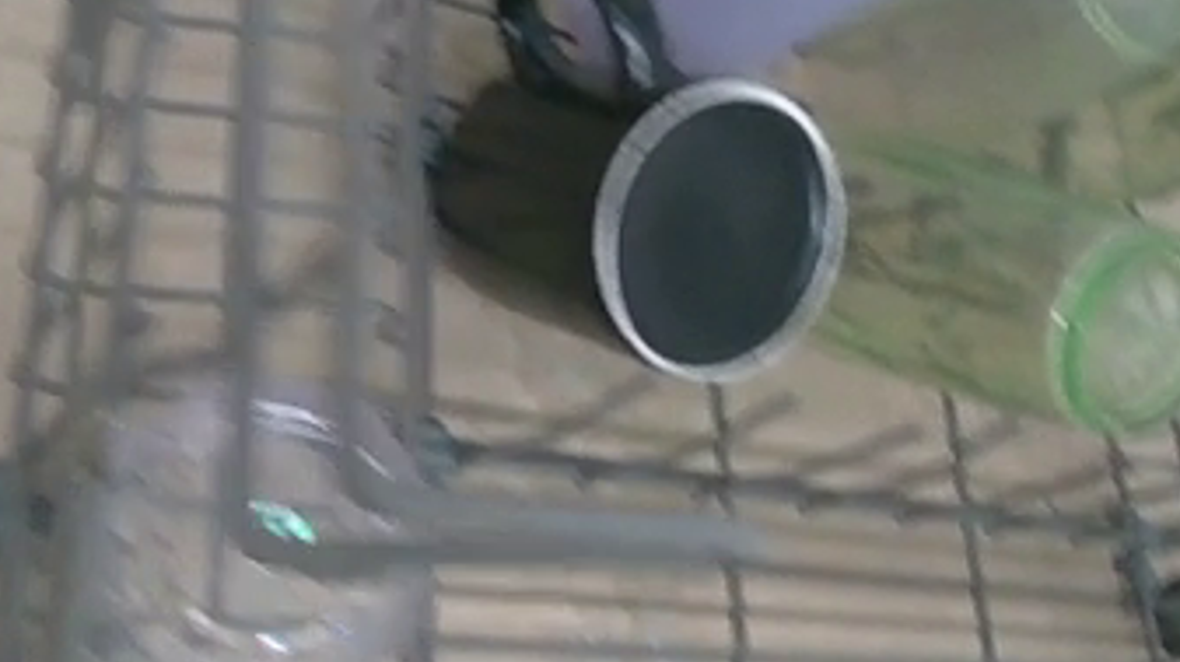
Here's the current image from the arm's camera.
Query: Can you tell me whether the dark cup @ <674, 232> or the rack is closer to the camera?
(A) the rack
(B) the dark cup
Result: B
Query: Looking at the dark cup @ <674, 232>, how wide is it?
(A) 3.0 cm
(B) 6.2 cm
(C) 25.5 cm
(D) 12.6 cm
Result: B
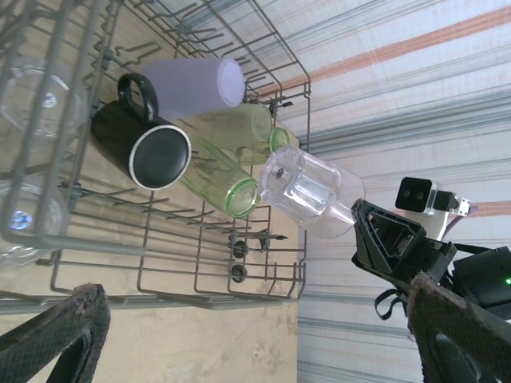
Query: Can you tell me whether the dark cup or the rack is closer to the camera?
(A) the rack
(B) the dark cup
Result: B
